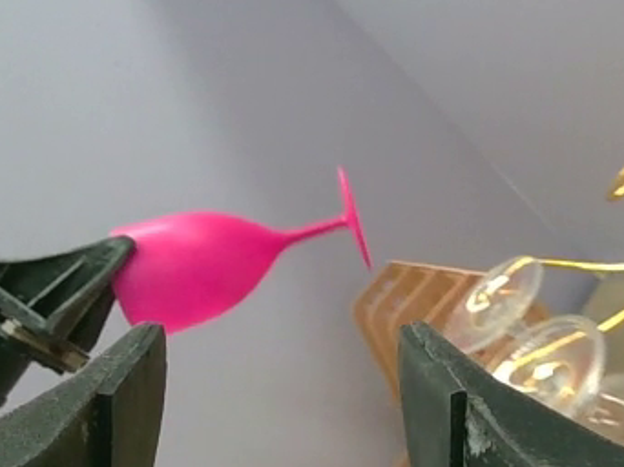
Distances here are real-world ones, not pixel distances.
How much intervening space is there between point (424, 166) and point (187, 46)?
36.7cm

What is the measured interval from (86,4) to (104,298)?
0.56 m

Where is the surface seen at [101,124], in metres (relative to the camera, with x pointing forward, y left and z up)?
(0.881, 0.261, 0.134)

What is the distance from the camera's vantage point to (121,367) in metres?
0.11

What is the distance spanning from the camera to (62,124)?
2.836 ft

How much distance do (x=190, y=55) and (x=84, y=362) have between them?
567mm

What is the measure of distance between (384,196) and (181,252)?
22.65 inches

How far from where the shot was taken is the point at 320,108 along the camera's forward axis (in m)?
0.99

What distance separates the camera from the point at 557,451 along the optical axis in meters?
0.08

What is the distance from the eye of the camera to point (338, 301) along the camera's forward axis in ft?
3.11

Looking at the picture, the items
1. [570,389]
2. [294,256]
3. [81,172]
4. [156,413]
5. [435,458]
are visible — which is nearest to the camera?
[435,458]

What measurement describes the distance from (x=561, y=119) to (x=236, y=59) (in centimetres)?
42.6

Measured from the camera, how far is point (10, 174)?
0.83 metres

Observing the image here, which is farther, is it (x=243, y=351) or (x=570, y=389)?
(x=243, y=351)

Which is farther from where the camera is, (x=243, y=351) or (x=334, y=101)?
(x=334, y=101)

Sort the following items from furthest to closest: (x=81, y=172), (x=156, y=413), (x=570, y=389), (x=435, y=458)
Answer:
(x=81, y=172) > (x=570, y=389) > (x=156, y=413) > (x=435, y=458)

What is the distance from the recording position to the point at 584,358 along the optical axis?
28.3 cm

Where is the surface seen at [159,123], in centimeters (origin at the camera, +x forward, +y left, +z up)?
(90.7, 19.3, 13.9)

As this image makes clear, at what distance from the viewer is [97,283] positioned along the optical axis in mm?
448

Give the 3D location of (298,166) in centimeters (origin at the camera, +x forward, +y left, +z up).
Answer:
(96.2, 1.9, 8.8)

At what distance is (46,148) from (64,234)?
4.19 inches

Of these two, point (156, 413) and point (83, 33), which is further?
point (83, 33)

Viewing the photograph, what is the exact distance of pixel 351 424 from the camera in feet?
3.04
